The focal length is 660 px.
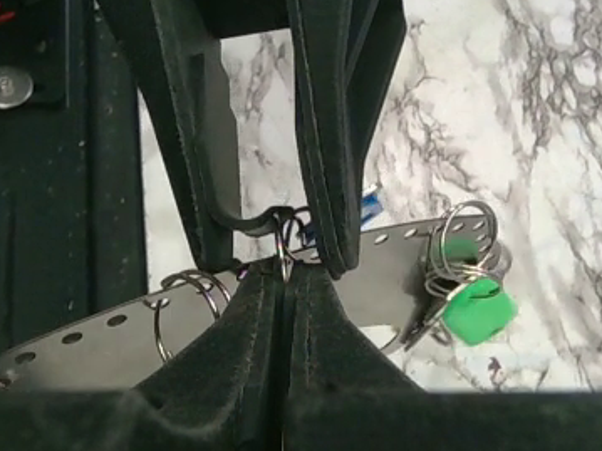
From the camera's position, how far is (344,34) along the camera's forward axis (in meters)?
0.127

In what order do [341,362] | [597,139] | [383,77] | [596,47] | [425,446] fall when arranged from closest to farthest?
1. [425,446]
2. [341,362]
3. [383,77]
4. [597,139]
5. [596,47]

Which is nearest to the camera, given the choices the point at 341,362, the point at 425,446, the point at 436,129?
the point at 425,446

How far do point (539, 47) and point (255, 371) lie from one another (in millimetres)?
517

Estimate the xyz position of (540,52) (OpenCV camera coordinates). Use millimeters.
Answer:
(198, -142, 528)

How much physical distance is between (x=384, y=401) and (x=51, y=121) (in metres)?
0.414

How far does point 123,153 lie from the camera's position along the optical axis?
41.5 cm

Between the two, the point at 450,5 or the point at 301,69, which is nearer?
the point at 301,69

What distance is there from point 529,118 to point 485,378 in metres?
0.207

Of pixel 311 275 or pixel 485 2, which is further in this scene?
pixel 485 2

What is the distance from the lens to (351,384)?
0.080 meters

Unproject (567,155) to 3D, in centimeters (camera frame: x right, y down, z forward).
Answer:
(20.5, -5.4, 49.5)

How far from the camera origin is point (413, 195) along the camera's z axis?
449 mm

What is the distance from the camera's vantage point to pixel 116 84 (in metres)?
0.434

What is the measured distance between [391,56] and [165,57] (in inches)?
2.55

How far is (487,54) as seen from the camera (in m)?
0.513

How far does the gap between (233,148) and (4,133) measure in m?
0.279

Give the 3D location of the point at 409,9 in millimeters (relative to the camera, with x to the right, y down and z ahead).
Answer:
(87, -172, 512)

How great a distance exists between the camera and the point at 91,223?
0.395 metres

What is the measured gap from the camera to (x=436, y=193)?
1.490 ft

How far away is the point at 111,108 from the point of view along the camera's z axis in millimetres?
426

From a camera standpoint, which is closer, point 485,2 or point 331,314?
point 331,314

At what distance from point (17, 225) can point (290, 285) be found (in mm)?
302
